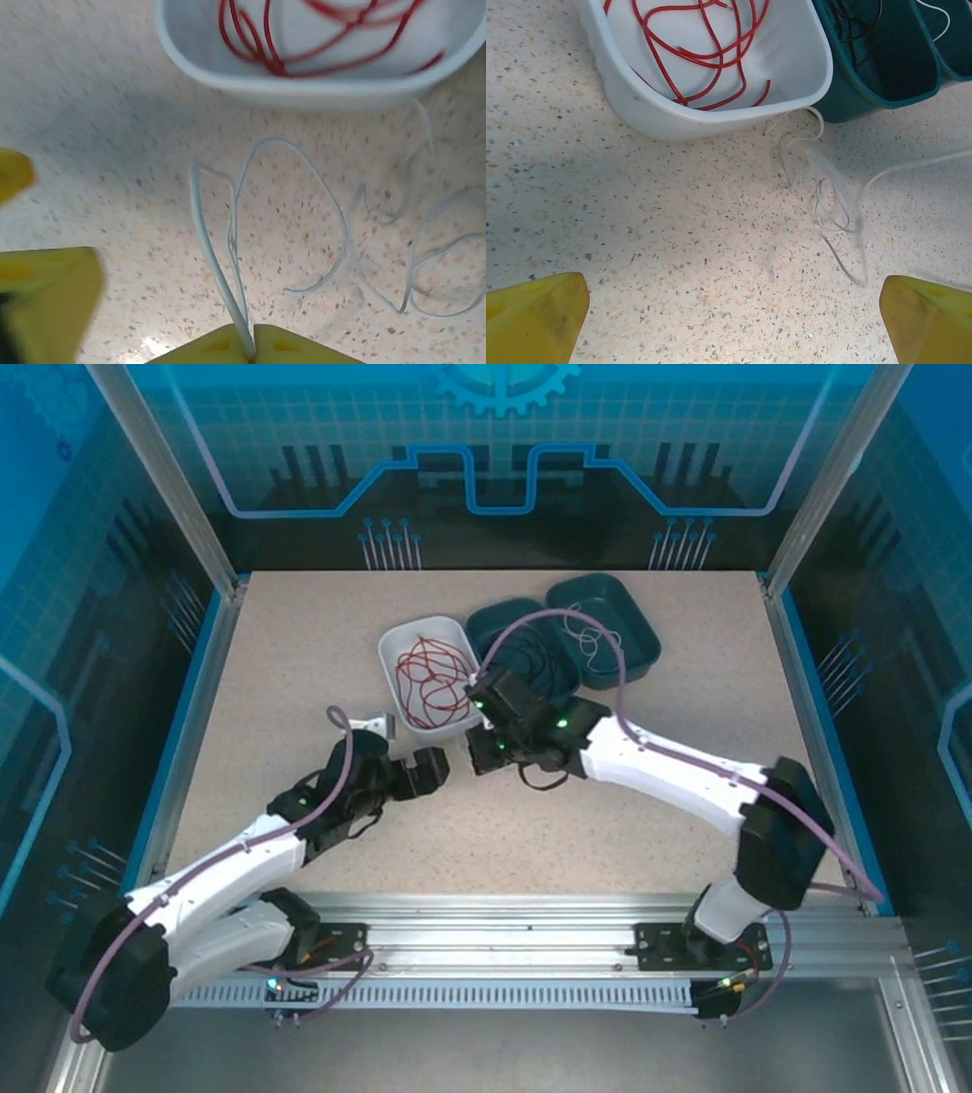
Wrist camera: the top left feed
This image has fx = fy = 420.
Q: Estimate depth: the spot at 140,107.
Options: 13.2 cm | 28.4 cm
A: 28.4 cm
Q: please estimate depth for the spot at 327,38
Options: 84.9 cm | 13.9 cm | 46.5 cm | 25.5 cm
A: 25.5 cm
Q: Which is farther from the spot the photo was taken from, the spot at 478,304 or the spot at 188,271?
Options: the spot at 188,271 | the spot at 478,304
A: the spot at 188,271
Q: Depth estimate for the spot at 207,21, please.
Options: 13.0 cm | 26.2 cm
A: 26.2 cm
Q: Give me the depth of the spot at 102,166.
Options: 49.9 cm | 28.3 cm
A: 28.3 cm
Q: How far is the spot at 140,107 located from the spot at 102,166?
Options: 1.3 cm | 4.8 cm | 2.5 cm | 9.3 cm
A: 4.8 cm
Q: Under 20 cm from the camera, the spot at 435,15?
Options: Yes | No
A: No
